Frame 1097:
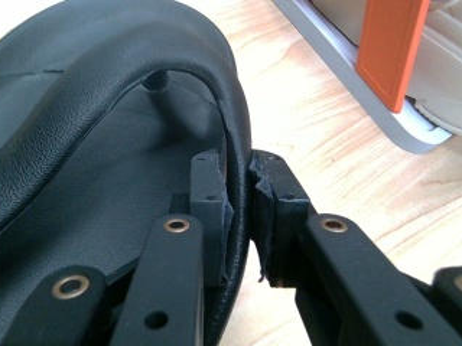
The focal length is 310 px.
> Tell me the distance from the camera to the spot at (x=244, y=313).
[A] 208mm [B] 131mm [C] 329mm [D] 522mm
B
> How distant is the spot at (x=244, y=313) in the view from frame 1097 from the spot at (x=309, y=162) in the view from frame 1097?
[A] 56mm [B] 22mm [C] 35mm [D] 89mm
D
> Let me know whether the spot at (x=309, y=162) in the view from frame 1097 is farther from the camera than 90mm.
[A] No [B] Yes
B
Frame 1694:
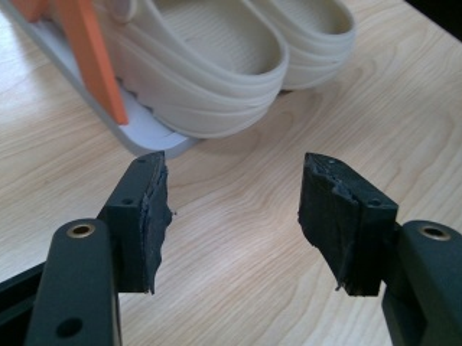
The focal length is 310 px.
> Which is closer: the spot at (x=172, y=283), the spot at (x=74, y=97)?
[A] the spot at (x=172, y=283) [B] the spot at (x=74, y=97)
A
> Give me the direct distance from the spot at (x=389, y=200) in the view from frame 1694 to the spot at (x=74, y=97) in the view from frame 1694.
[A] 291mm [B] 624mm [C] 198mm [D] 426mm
C
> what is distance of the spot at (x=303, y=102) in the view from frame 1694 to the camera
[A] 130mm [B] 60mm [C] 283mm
C
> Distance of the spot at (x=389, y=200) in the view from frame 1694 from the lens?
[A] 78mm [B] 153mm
A
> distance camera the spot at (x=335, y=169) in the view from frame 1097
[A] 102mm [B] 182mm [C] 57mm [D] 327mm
B
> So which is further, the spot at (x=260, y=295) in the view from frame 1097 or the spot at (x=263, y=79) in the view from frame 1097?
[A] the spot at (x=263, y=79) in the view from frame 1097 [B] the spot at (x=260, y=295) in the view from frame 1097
A
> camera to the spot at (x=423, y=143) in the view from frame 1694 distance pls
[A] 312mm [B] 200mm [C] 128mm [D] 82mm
A
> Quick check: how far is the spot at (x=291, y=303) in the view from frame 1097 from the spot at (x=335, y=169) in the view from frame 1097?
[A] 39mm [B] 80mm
B
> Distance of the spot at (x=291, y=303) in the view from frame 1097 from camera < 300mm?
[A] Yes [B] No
A
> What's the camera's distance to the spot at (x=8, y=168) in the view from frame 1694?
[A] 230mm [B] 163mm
B
